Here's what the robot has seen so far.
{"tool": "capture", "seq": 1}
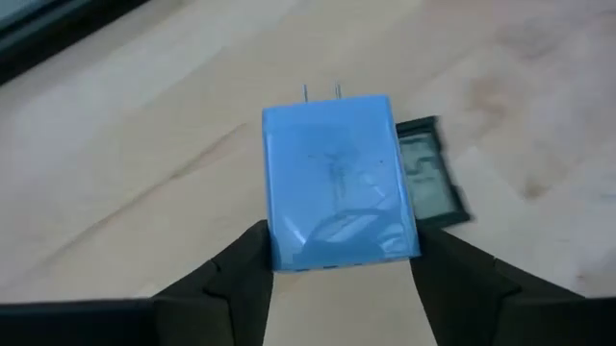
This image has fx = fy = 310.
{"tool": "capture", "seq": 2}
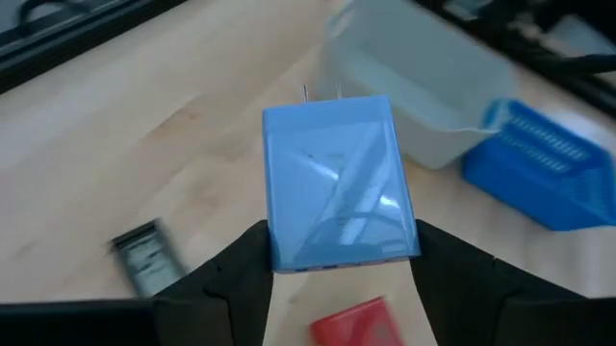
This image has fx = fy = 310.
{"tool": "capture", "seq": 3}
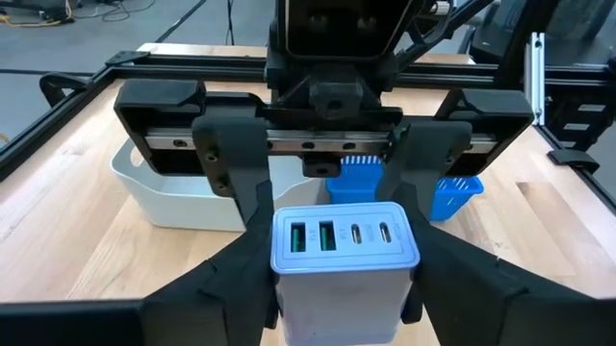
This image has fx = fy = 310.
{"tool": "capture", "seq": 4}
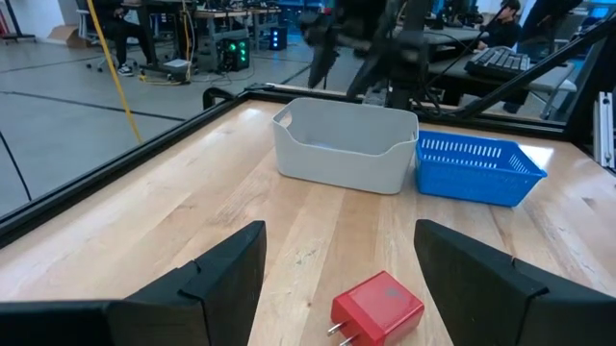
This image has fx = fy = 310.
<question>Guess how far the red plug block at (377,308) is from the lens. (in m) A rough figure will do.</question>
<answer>~0.23m</answer>
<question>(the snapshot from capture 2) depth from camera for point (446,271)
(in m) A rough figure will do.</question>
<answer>~0.08m</answer>
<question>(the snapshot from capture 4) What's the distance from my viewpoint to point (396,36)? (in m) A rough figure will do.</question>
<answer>~0.37m</answer>
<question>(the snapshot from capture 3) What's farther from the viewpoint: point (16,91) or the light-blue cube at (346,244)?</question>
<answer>Point (16,91)</answer>
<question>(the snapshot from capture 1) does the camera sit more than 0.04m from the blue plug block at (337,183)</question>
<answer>Yes</answer>
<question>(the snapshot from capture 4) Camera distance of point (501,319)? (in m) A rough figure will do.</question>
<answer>~0.07m</answer>
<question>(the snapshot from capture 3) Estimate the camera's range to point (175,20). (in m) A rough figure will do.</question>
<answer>~3.34m</answer>
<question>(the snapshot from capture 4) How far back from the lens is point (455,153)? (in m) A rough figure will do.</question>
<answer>~0.49m</answer>
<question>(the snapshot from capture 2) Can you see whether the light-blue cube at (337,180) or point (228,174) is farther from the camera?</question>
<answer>Point (228,174)</answer>
